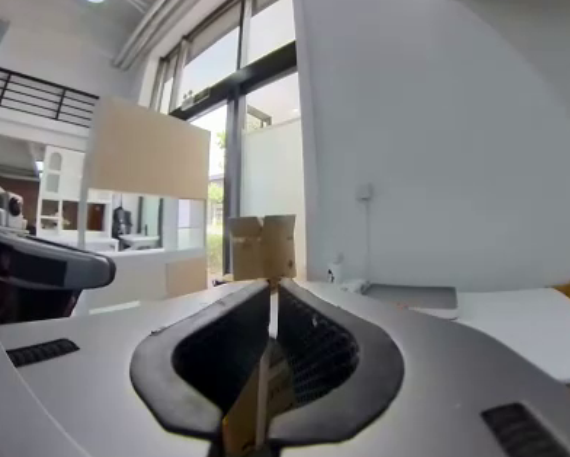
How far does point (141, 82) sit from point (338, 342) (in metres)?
5.33

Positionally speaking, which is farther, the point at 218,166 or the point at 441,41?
the point at 218,166

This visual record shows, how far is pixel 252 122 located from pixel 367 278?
6.136 ft

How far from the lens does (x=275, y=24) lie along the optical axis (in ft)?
6.04

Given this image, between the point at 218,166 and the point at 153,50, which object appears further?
the point at 153,50

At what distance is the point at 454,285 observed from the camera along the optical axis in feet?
3.14

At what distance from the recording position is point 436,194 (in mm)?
978

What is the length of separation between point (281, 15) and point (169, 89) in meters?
2.58

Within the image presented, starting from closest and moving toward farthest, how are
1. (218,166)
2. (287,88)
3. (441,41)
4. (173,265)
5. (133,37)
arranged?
(441,41) → (173,265) → (287,88) → (218,166) → (133,37)

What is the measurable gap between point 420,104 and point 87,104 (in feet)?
18.33

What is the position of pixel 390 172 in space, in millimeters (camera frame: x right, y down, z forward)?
(572, -281, 1097)

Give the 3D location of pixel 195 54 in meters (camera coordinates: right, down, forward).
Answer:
(-1.560, -2.941, 2.824)

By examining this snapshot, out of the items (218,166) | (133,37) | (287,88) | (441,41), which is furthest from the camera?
(133,37)

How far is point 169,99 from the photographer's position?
10.155 ft

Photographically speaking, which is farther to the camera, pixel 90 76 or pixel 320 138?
pixel 90 76

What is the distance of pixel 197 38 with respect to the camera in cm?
281.9

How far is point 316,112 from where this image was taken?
1302 millimetres

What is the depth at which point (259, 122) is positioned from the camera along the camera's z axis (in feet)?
6.86

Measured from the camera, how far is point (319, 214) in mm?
1341

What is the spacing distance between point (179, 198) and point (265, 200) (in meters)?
0.76

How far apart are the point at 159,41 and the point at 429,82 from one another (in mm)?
4869

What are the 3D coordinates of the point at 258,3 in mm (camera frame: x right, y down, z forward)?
(-343, -3096, 2033)

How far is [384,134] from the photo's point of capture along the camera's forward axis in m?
1.09
